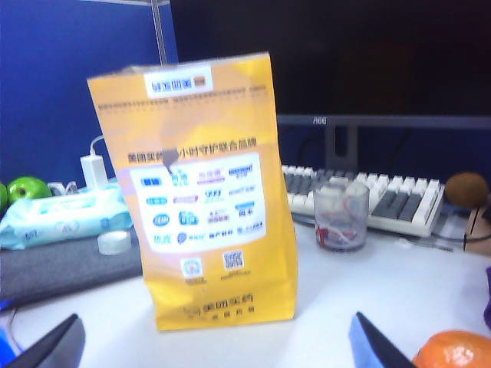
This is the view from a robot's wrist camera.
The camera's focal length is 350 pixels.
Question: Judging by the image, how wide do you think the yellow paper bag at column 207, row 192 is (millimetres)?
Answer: 146 mm.

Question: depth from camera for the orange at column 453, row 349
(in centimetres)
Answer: 24.4 cm.

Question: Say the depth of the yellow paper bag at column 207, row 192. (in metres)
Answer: 0.310 m.

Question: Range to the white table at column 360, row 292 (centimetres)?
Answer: 42.3 cm.

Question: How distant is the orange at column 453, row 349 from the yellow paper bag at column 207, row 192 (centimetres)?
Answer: 22.0 cm.

